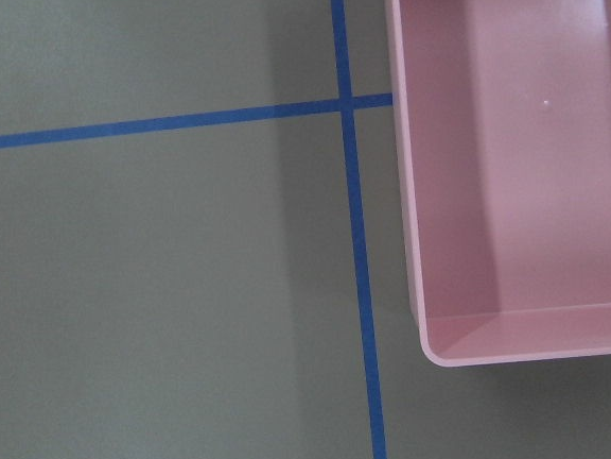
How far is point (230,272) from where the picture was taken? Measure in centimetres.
38.2
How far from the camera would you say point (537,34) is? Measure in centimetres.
36.8
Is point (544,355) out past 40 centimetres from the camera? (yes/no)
no
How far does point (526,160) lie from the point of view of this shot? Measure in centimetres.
36.6
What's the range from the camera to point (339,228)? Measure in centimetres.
37.7
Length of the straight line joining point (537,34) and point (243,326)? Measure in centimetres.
31.4
